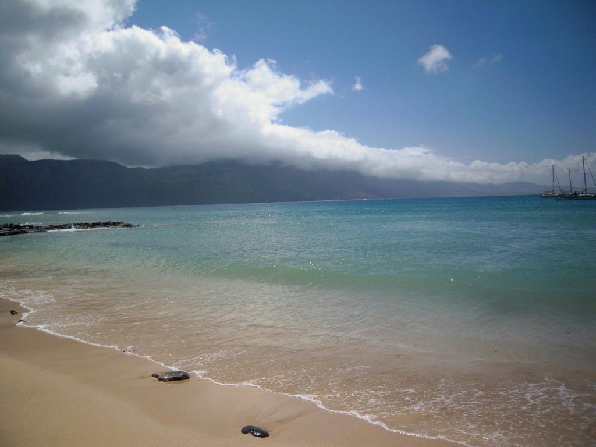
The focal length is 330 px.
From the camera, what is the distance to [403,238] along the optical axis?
26469mm

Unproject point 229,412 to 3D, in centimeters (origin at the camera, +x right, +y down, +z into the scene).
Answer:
(-93, 258, 450)

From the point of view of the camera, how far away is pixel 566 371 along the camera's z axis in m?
5.66

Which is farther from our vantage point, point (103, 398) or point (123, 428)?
point (103, 398)

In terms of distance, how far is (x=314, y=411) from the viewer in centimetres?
455

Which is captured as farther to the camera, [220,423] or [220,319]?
[220,319]

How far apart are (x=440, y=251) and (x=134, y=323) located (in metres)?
16.7

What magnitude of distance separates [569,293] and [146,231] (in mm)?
45799

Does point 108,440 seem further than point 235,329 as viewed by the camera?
No

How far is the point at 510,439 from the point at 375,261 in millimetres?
13079

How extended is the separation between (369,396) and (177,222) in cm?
6484

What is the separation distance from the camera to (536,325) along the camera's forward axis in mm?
8000

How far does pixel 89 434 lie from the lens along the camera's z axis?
3975mm

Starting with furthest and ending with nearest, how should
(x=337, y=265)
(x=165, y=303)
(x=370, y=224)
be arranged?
(x=370, y=224), (x=337, y=265), (x=165, y=303)

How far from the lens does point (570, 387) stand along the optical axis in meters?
5.13

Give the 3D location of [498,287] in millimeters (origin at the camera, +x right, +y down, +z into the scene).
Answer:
(6955, 2231, 11477)

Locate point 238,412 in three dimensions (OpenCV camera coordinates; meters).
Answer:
(-0.81, 2.58, 4.51)

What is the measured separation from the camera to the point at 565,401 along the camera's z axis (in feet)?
15.7

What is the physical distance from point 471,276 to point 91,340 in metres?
13.0

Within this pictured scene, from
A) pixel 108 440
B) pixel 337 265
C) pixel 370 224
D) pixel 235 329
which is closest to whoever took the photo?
pixel 108 440

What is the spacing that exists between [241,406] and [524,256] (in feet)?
57.6

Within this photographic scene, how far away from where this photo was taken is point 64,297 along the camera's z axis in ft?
39.0

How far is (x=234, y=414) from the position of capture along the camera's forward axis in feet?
14.6
